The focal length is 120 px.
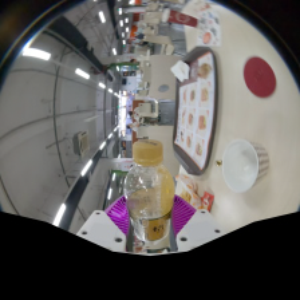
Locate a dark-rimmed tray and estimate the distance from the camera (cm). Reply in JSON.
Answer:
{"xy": [196, 110], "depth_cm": 36.9}

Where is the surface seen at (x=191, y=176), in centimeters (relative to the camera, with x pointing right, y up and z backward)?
(15.7, -10.5, -43.3)

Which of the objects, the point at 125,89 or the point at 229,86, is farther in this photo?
the point at 125,89

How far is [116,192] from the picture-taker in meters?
8.02

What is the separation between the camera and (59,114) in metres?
2.83

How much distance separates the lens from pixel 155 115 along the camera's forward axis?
294.2 centimetres

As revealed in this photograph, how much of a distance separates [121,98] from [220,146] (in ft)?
26.05

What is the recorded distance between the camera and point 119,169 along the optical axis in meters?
7.38

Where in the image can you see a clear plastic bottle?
(149, 188)

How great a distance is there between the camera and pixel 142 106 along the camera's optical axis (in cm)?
360.0

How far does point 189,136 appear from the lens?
43.4 cm

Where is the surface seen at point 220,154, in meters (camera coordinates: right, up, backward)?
(0.182, -0.014, -0.267)

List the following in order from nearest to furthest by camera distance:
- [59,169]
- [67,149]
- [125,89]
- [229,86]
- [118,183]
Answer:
[229,86] → [59,169] → [67,149] → [125,89] → [118,183]

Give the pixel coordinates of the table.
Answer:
(275, 201)

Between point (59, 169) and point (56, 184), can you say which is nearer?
point (56, 184)

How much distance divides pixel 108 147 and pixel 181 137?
7.74 meters

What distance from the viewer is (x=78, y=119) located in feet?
13.77

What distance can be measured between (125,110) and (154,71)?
7329mm

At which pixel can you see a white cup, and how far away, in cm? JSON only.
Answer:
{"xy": [238, 165], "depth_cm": 16.5}

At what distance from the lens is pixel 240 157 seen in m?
0.16

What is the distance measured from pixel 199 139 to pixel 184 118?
0.488ft
